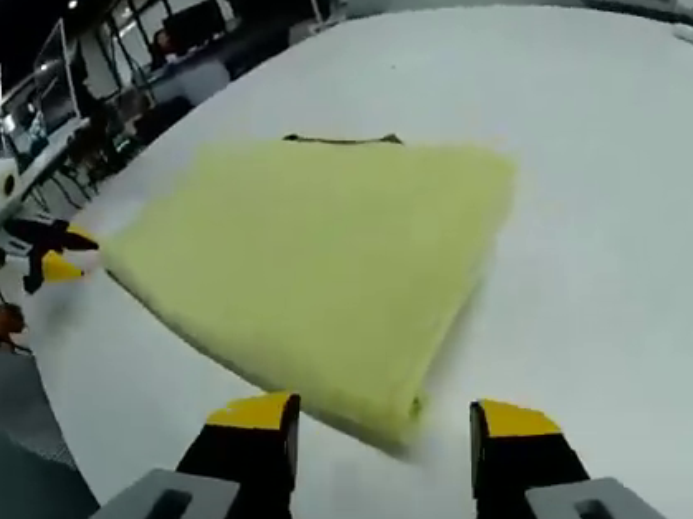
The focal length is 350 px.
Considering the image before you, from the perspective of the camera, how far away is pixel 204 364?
0.198 meters

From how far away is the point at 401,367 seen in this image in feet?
0.497

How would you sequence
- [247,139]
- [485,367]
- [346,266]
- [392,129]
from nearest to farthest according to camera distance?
[485,367] < [346,266] < [392,129] < [247,139]

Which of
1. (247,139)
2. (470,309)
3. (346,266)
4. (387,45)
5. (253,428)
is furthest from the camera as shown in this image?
(387,45)

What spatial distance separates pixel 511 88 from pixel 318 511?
41.2cm

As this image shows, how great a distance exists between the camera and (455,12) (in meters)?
0.730

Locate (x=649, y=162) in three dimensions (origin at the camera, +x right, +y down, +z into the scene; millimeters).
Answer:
(235, -73, 189)

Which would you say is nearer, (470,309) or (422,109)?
(470,309)

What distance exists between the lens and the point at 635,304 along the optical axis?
13.3 centimetres

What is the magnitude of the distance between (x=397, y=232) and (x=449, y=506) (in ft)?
0.510

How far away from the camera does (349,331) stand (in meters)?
0.174

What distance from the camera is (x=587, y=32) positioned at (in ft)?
1.413

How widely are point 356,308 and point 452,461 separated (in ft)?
0.301

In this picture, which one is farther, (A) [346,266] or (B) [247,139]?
(B) [247,139]

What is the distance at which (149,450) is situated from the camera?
166 mm

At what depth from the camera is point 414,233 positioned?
8.16 inches

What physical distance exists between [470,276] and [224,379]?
15.1 cm

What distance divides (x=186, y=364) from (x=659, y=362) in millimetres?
267

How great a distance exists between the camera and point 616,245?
0.525 feet

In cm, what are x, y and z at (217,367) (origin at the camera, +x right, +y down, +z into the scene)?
(-7.9, 6.6, 19.4)

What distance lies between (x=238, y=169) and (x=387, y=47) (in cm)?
42.9

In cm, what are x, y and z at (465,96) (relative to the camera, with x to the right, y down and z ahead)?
(12.7, -17.7, 33.5)

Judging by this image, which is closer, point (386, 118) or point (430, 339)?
point (430, 339)
